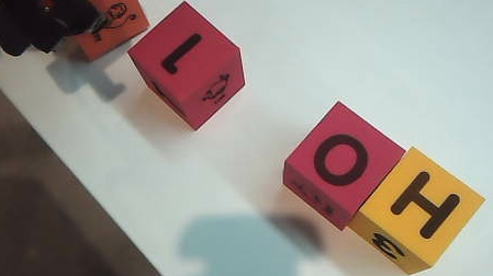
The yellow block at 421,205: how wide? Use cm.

About 4.8 centimetres.

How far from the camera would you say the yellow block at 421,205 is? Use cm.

27.8 centimetres or so.

